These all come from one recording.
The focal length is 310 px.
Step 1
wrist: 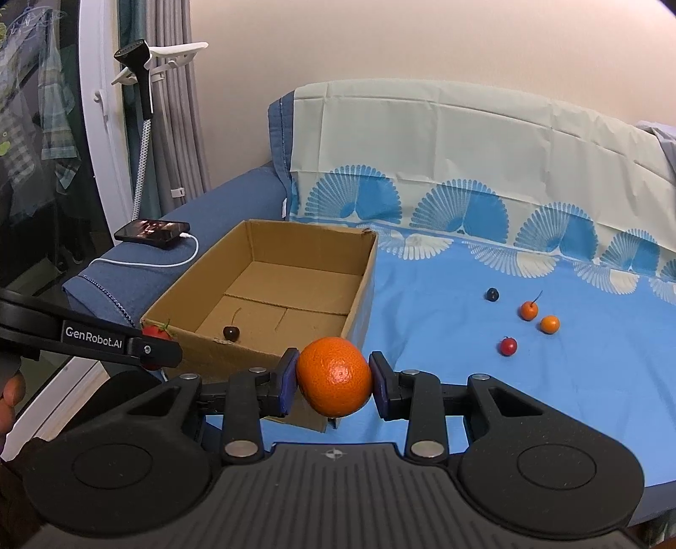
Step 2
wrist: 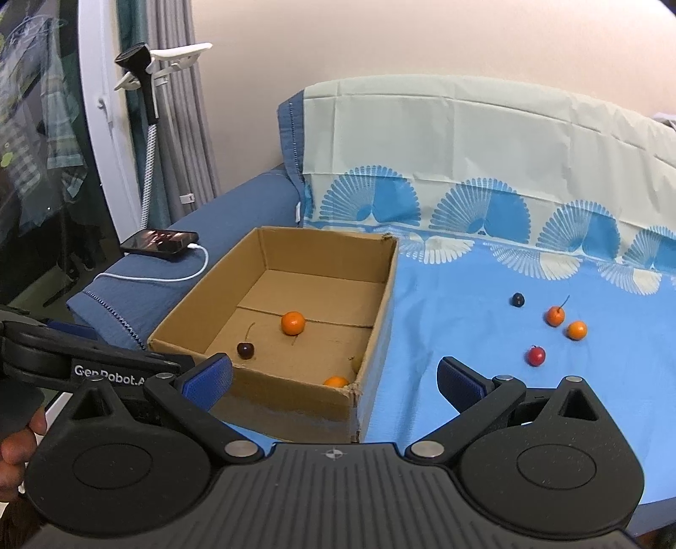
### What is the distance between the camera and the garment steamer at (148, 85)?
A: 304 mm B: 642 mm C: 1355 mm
B

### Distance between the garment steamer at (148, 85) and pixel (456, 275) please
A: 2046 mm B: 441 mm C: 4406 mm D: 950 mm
D

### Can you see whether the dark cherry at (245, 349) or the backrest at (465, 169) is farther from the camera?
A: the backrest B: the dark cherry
A

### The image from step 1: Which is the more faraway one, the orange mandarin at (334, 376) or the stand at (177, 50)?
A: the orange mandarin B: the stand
B

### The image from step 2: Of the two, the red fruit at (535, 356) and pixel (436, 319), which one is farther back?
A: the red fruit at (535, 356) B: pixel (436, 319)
B

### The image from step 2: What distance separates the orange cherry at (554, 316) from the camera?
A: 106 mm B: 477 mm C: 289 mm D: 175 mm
B

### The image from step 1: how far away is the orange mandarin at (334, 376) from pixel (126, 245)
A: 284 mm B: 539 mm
B

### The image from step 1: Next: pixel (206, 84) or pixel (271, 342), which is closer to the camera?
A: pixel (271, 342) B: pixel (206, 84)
A

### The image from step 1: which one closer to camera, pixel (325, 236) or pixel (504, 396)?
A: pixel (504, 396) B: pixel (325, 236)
A

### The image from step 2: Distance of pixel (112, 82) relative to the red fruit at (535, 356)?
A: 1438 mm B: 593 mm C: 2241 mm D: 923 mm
A

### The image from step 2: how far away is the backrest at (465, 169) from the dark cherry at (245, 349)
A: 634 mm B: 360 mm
A

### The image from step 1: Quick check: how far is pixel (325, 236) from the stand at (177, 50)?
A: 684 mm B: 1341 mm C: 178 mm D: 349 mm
A

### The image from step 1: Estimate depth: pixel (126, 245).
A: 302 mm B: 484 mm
B

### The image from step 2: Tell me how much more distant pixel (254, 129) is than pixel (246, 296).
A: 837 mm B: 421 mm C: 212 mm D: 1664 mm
B

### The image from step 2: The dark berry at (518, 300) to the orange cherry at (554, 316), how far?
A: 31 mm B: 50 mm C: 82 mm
C

